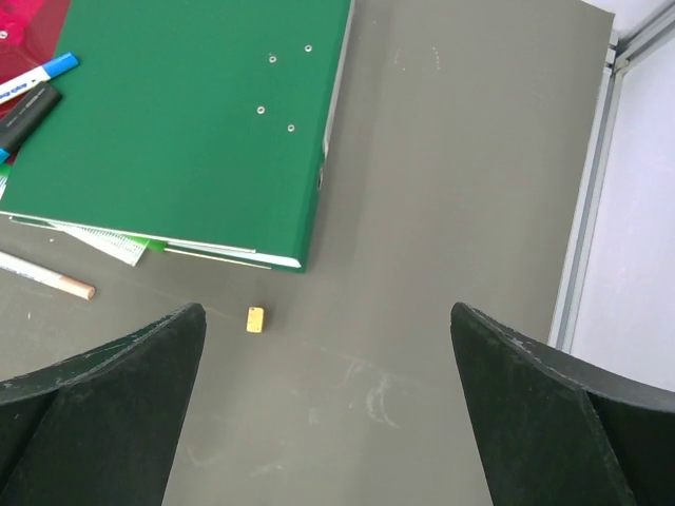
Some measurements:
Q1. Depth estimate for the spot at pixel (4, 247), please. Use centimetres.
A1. I'd say 38.2 cm.

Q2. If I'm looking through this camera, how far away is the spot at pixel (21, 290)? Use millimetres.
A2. 377 mm or so.

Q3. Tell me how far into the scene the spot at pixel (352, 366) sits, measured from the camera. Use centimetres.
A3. It's 40.5 cm away.

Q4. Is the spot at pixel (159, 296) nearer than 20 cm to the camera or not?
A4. no

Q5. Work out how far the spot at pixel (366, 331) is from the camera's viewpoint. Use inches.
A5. Approximately 16.3 in.

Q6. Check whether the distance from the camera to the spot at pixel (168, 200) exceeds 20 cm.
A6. yes

